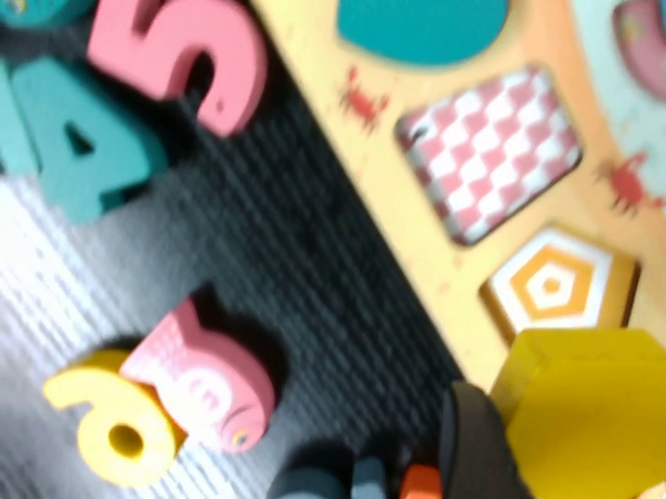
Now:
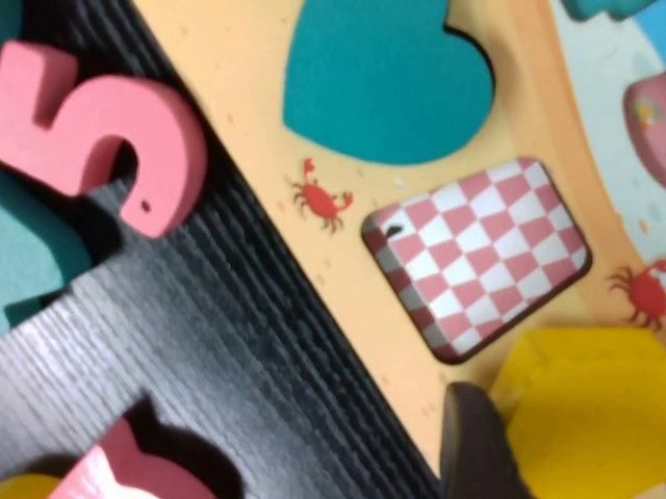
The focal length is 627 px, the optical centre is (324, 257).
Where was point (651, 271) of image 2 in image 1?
[630, 165]
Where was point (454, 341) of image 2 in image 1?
[466, 230]
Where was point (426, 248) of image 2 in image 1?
[446, 149]
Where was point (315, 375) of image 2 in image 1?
[350, 263]
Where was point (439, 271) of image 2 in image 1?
[456, 169]
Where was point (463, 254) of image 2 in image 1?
[477, 153]
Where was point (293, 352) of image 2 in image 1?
[332, 243]
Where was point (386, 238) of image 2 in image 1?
[414, 139]
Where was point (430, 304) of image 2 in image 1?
[448, 198]
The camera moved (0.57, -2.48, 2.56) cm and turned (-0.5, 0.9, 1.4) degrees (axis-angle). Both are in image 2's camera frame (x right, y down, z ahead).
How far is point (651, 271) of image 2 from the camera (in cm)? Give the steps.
Same point in image 1: (630, 165)
Lens distortion: small
Corrected for the turn = (630, 165) rotated by (0.5, -0.9, -1.4) degrees = (616, 153)
Parallax in y = 153 - 271 = -118 px
Pixels from centre = 153 - 257 = -104 px
Depth = (focal length * move down - pixels from centre * move ahead) / parallax = (627 * (-2.48) - (-104) * 2.56) / (-118) = (-1554.96 - (-266.24)) / (-118) = -1288.72 / (-118) = 10.9 cm
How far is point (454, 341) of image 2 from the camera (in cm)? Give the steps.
Same point in image 1: (466, 230)
Lens distortion: small
Corrected for the turn = (466, 230) rotated by (0.5, -0.9, -1.4) degrees = (455, 221)
Parallax in y = 221 - 341 = -120 px
Pixels from centre = 221 - 257 = -36 px
Depth = (focal length * move down - pixels from centre * move ahead) / parallax = (627 * (-2.48) - (-36) * 2.56) / (-120) = (-1554.96 - (-92.16)) / (-120) = -1462.8 / (-120) = 12.2 cm
